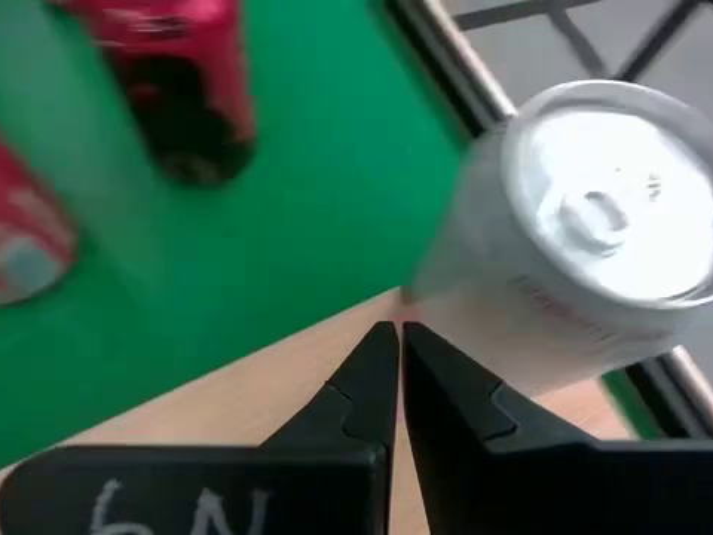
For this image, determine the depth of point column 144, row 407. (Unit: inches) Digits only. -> 7.4
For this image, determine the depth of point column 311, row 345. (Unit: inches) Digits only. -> 8.0
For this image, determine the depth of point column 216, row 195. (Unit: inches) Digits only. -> 10.8
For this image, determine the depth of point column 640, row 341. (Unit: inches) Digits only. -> 3.9
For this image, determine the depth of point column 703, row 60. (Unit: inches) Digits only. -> 64.4
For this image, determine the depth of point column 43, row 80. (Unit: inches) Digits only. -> 11.6
